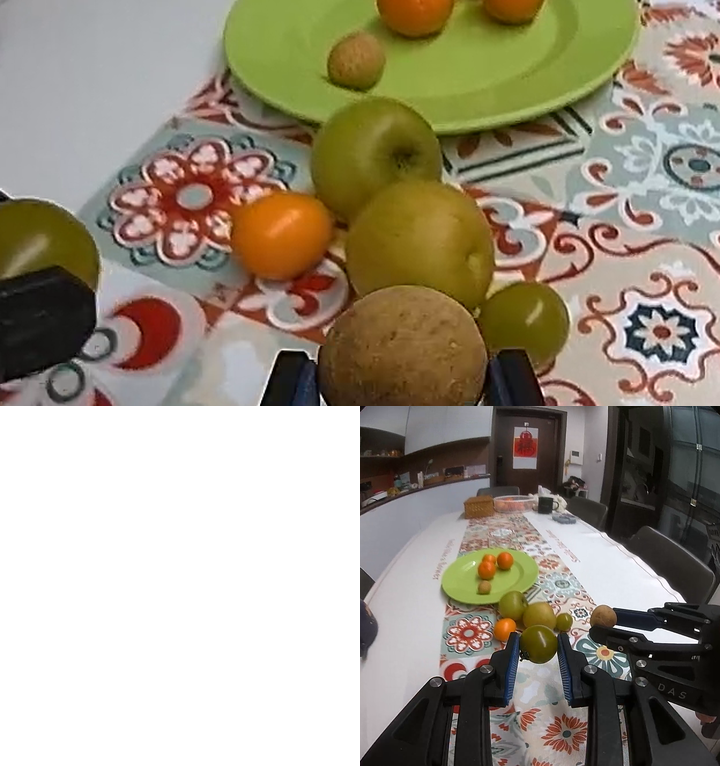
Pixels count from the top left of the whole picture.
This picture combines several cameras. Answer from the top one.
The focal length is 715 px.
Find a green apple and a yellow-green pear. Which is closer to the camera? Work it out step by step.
Green apple: pixel (377, 155), depth ≈ 25.6 cm
Yellow-green pear: pixel (423, 240), depth ≈ 22.0 cm
Depths: 22.0 < 25.6
Closer: yellow-green pear
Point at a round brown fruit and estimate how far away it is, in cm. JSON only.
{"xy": [404, 364], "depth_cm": 11.1}
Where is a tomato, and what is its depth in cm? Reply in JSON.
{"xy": [33, 246], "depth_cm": 12.0}
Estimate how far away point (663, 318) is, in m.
0.240
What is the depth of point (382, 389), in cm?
11.2
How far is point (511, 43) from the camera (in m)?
0.369
